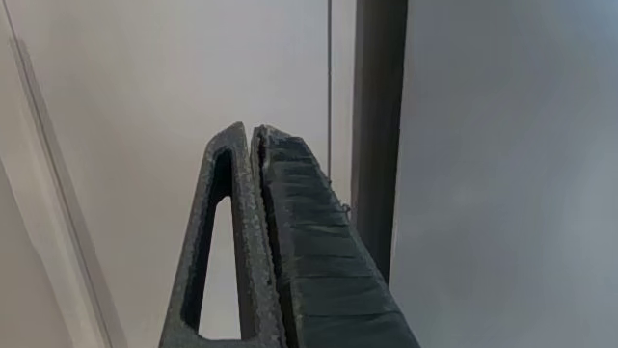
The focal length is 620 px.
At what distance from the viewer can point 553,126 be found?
1.229 feet

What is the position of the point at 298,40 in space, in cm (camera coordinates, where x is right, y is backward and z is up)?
(-1.2, -47.8, 10.2)

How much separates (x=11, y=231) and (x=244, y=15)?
0.341 metres

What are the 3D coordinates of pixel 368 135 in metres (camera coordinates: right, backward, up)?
(0.044, -0.517, 0.032)

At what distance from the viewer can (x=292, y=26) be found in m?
0.473

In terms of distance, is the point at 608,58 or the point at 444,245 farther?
the point at 444,245

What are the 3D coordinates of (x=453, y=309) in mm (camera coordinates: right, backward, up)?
(101, -472, -99)

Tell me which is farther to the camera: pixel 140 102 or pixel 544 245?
pixel 140 102

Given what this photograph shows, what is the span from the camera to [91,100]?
22.58 inches

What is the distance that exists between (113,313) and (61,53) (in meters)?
0.375

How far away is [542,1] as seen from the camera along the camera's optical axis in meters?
0.338

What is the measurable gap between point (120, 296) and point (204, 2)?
426mm

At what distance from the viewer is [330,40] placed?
47.2 cm

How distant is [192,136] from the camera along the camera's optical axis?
56.0 centimetres

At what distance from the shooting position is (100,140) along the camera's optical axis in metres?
0.601

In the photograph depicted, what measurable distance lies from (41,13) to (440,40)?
0.365 m

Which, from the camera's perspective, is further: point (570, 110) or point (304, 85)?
point (304, 85)

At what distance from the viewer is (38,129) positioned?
2.041 ft

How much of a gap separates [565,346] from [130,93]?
1.324 ft

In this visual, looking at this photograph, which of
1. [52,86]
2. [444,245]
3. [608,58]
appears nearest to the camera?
[608,58]

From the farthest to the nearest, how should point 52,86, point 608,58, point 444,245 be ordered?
point 52,86, point 444,245, point 608,58

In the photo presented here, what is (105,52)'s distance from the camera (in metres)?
0.536

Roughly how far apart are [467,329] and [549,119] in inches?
7.11
